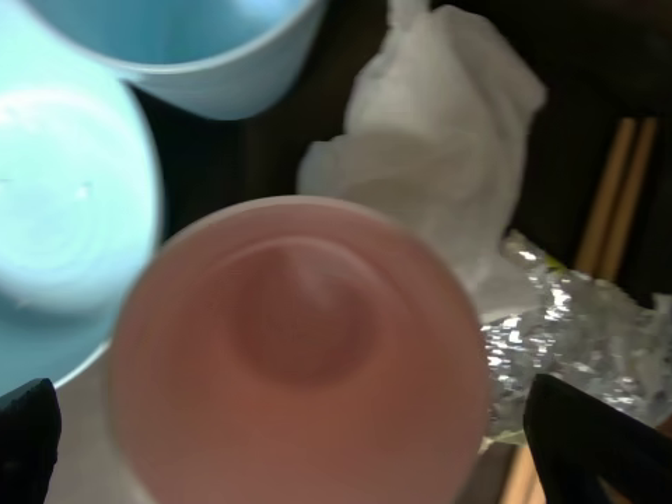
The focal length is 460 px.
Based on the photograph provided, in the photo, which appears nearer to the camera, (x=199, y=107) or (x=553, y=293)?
(x=199, y=107)

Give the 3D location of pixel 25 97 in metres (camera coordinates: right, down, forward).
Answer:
(-0.115, -0.057, 0.157)

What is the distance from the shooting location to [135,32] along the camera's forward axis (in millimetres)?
153

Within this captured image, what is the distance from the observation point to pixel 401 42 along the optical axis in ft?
0.504

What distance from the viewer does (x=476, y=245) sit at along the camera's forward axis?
158 mm

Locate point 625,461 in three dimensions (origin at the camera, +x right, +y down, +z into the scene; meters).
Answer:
(0.045, 0.033, 0.075)

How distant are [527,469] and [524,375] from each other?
0.151ft

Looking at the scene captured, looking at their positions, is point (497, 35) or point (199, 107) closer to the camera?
point (199, 107)

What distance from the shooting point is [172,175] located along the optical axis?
166 millimetres

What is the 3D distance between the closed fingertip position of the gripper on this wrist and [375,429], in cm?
3.0

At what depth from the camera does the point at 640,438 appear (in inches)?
2.93

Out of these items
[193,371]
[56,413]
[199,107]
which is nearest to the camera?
[56,413]

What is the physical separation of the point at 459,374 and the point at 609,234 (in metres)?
0.116

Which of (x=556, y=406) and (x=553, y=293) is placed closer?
(x=556, y=406)

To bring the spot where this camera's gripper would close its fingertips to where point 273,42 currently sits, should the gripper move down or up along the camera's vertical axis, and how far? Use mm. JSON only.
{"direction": "up", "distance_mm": 77}

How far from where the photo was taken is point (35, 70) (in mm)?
146

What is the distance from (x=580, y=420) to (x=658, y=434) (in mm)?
12

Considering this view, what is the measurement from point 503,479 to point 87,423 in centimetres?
16.0

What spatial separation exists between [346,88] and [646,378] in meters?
0.131

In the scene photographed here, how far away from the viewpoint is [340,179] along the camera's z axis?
0.498ft

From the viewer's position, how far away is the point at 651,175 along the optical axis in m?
0.179

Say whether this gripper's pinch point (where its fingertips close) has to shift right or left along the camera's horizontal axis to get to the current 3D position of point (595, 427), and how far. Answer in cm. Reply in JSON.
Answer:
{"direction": "right", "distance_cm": 5.3}

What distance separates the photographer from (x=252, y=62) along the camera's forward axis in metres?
0.097

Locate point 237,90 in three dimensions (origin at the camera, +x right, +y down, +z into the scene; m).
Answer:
(-0.027, -0.043, 0.120)

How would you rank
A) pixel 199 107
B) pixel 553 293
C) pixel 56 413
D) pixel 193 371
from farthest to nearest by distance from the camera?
pixel 553 293 > pixel 199 107 > pixel 193 371 > pixel 56 413

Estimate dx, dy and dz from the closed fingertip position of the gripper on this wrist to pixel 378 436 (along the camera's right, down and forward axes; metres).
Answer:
(0.019, 0.010, 0.017)

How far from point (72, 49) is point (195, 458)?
0.296 feet
